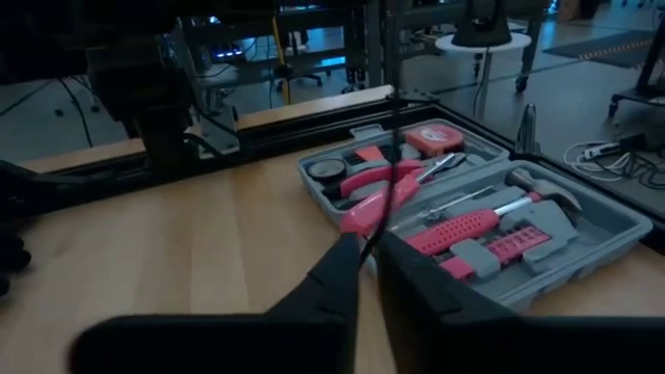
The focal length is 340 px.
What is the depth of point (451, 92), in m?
2.71
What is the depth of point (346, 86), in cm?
282.0
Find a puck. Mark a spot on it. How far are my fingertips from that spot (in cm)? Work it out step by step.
Where the fingertips would meet: pixel (368, 245), depth ≈ 10.9 cm
Puck: pixel (326, 170), depth ≈ 35.9 cm
Forward = object depth − fingertip depth = 35.9 − 10.9 = 25.0 cm
Right of the fingertips ≈ -2.0 cm
Down from the fingertips ≈ -3.7 cm
Total distance = √(forward² + right² + down²) = √(25.0² + (-2.0)² + (-3.7)²) = 25.4 cm
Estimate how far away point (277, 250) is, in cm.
29.4
